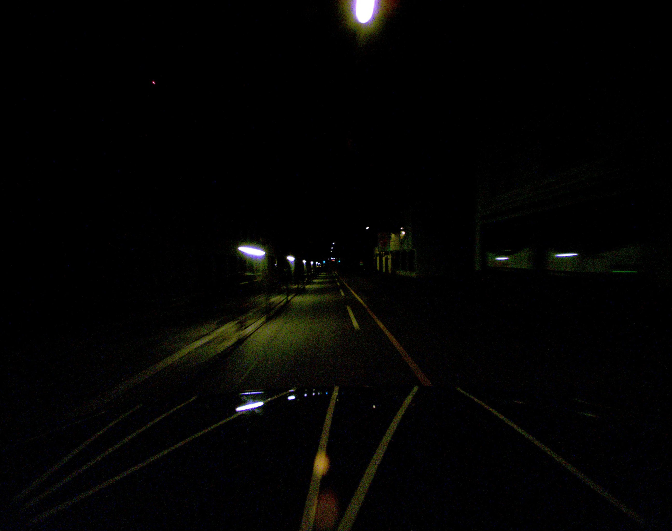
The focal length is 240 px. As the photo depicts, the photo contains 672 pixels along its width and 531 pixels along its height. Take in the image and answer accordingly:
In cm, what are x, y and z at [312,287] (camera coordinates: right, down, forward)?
(-191, 148, 1791)

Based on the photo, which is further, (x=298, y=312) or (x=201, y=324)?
(x=298, y=312)

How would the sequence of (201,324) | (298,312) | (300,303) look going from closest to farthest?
(201,324)
(298,312)
(300,303)

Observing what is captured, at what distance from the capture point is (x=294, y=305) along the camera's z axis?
10115 mm

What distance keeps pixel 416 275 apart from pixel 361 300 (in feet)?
45.6

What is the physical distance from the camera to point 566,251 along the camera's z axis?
8.49 metres

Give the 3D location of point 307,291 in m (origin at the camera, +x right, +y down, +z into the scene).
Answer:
(-1.90, 1.52, 15.23)

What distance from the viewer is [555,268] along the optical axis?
881cm

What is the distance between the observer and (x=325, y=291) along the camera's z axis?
49.0ft

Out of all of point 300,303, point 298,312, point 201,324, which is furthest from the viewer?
point 300,303

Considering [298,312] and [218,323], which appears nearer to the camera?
[218,323]

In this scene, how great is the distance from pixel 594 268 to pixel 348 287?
38.7ft

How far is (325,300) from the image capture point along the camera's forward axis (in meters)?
11.2

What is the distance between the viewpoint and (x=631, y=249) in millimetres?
6557

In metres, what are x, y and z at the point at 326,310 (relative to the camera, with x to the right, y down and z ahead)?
(-0.42, 1.56, 8.72)

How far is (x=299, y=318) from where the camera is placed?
25.4 ft

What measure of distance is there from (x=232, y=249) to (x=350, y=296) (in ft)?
71.9

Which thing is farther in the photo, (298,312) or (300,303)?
(300,303)

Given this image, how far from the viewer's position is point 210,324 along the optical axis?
7.04m

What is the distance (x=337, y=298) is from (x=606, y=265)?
9.53 metres

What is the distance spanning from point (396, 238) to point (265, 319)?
2290cm

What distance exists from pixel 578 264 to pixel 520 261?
97.6 inches

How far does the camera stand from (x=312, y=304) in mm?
10344
